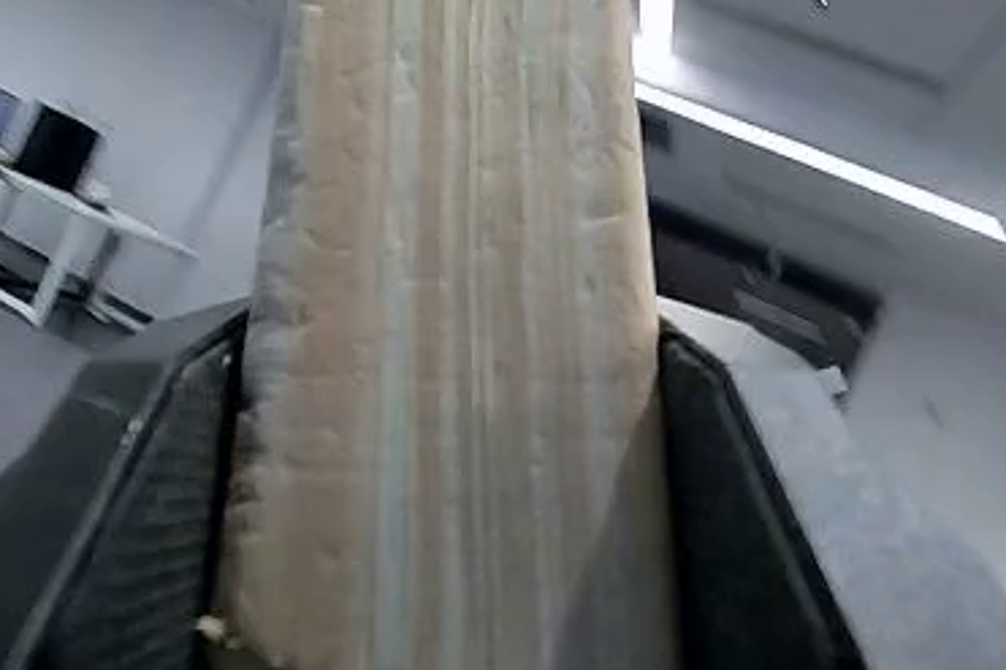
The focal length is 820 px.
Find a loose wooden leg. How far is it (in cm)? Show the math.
Position in the image: (462, 112)
Endpoints: (268, 202), (644, 177)
Size in pixels = sqrt((644 - 268)^2 + (202 - 177)^2) = 377 px
Real size ≈ 3.9 cm
Distance from the camera = focal length * real size / size in pixels = 820 * 3.9 / 377 = 8.5 cm
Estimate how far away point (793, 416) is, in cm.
6.6
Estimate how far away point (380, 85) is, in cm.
8.9
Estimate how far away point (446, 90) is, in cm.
9.0
